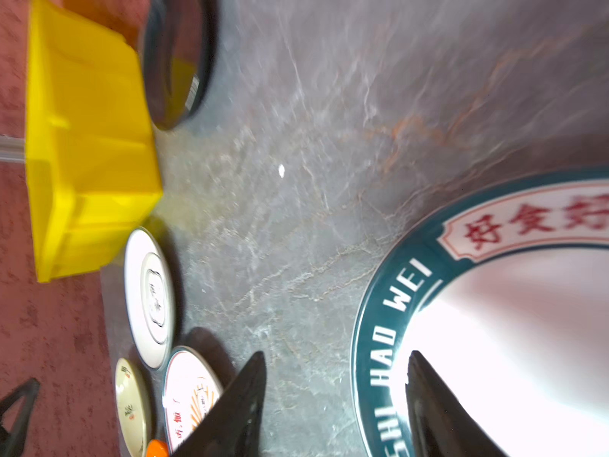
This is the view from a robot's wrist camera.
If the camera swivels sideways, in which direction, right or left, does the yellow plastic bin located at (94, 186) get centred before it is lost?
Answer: left
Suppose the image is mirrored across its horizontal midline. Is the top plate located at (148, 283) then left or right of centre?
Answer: left
